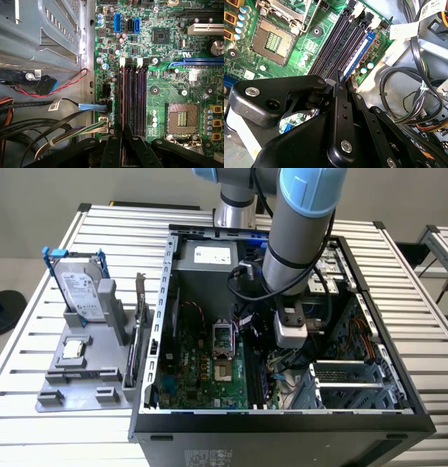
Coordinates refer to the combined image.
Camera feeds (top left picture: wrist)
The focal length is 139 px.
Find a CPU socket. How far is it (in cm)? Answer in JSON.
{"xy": [182, 118], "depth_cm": 18.5}
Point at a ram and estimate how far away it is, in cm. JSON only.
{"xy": [123, 105], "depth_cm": 17.2}
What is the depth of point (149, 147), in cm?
9.8
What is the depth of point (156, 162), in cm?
7.7
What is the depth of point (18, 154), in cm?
19.7
